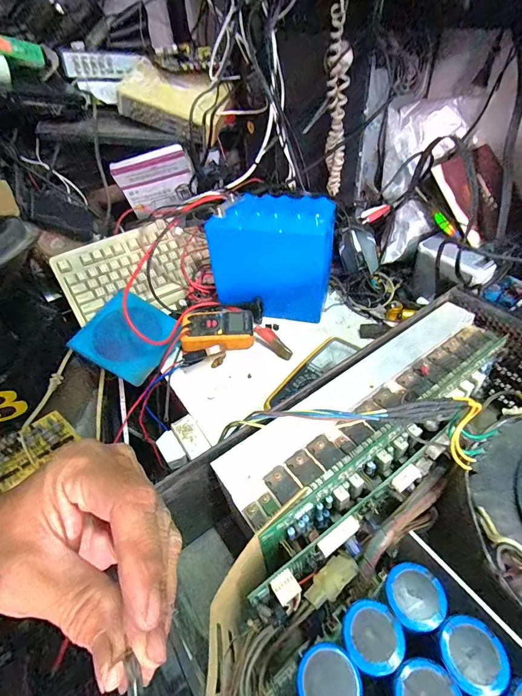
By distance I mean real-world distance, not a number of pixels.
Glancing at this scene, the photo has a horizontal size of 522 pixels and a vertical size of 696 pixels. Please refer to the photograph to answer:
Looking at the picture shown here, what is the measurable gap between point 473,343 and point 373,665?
29.3cm

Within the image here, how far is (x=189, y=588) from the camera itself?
0.333 m

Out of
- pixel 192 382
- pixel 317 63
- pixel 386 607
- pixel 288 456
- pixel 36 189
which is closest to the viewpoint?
pixel 386 607

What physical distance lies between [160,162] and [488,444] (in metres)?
0.737

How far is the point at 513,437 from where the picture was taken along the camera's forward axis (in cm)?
28.8

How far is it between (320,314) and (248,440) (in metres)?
0.337

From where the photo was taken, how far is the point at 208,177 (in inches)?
26.69

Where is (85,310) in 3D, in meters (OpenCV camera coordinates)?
(-0.301, -0.064, 0.604)

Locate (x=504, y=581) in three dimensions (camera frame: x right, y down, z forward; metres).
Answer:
(0.158, 0.152, 0.229)

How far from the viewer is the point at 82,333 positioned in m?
0.566

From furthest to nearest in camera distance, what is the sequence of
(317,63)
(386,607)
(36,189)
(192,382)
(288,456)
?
1. (36,189)
2. (317,63)
3. (192,382)
4. (288,456)
5. (386,607)

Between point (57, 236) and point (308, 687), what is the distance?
779 mm

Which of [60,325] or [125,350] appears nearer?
[125,350]

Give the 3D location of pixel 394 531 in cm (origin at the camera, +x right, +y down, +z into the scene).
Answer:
(10.3, 14.1, 27.2)

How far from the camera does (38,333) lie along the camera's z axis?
0.603m

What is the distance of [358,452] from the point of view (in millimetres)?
295

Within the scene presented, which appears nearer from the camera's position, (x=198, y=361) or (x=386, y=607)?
(x=386, y=607)

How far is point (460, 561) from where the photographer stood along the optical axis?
0.922ft

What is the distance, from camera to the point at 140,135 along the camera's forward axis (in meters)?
0.697

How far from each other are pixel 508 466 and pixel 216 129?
73.7 centimetres

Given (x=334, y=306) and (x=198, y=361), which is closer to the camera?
(x=198, y=361)

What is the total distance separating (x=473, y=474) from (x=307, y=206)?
0.403 meters

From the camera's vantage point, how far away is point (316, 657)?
20.0 centimetres
